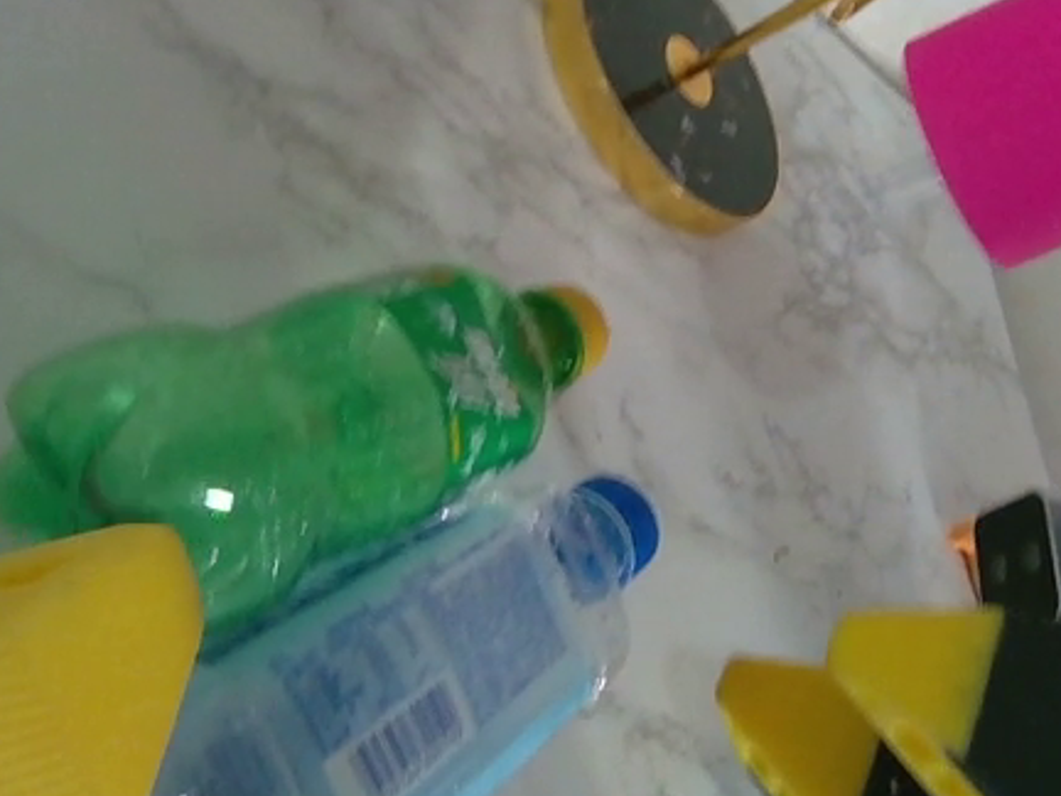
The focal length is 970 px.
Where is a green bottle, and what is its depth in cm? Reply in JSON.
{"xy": [303, 433], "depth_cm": 18.9}
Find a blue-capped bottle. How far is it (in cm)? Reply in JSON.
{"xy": [335, 748], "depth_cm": 16.9}
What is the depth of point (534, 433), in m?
0.242
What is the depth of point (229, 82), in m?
0.271
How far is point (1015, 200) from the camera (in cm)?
27.9
